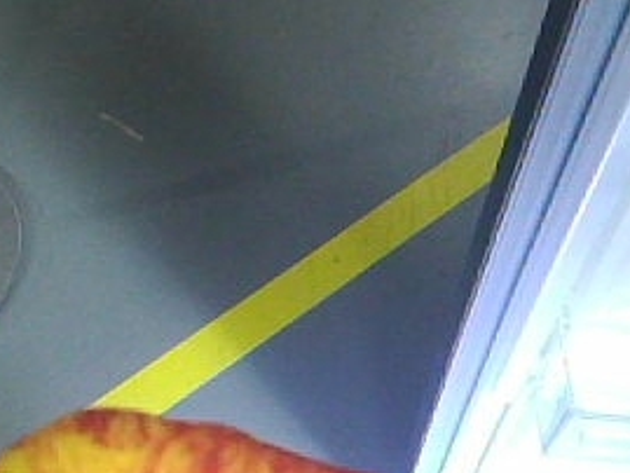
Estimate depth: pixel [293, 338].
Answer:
128 cm
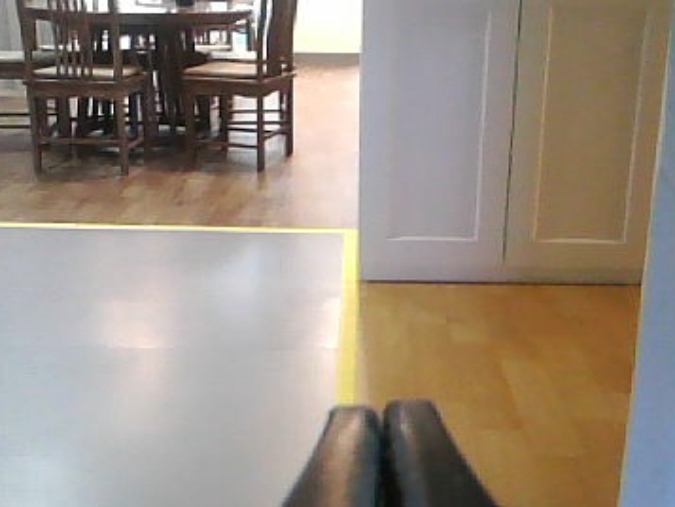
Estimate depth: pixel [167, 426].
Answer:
211 cm
